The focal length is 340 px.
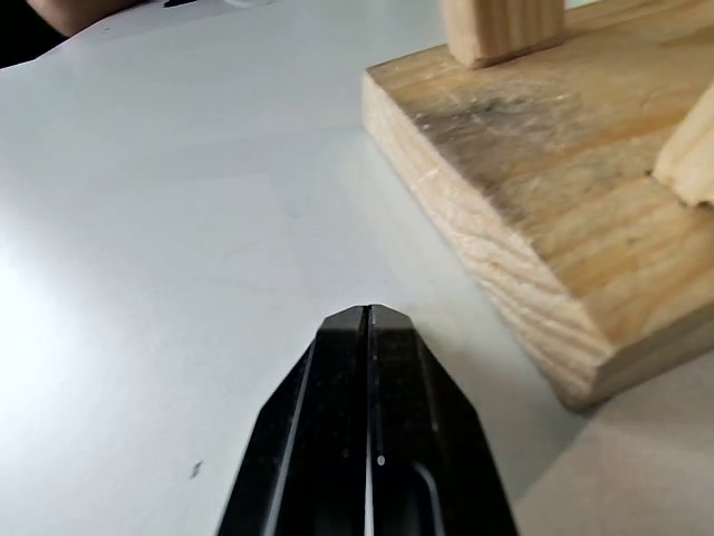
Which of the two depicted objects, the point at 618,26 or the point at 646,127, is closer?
the point at 646,127

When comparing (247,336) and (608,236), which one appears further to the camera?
(247,336)

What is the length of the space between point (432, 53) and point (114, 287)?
0.551 feet

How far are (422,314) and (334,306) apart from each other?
0.027 meters

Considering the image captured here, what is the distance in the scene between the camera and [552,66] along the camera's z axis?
132mm

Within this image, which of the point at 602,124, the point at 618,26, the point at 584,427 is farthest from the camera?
the point at 618,26

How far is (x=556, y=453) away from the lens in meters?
0.074

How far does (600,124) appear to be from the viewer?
0.103 m

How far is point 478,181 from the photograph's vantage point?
3.73 inches

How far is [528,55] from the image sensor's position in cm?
14.1

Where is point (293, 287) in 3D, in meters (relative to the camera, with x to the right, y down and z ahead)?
(-0.023, -0.001, 0.112)

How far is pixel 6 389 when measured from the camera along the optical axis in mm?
105

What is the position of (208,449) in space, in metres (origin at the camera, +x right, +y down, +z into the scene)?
(-0.039, 0.039, 0.084)

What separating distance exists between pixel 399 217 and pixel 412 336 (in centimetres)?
6.3

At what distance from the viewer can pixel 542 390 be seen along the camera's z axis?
0.273 feet

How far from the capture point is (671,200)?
3.20 inches

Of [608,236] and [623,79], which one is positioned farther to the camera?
[623,79]

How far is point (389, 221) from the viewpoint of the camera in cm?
12.8

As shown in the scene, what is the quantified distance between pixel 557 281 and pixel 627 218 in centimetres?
2.5

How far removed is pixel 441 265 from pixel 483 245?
0.059ft

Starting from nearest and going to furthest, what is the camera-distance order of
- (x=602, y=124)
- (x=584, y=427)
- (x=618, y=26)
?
1. (x=584, y=427)
2. (x=602, y=124)
3. (x=618, y=26)

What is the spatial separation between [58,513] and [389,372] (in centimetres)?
8.9

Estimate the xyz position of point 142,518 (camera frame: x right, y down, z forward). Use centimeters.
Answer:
(-5.1, 5.2, 7.7)
